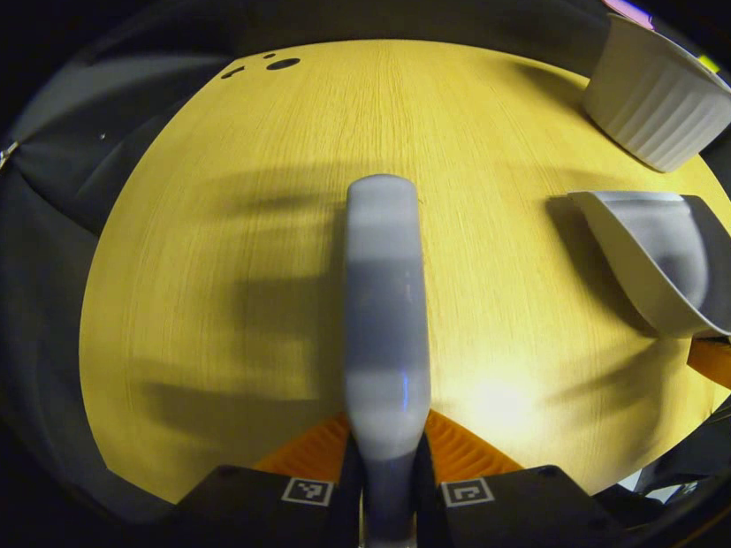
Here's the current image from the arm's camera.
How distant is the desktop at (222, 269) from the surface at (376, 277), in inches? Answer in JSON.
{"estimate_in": 5.7}
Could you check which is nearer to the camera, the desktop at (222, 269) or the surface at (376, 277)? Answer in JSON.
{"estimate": "surface at (376, 277)"}
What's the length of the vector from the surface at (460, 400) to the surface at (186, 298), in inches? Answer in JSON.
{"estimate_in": 8.7}
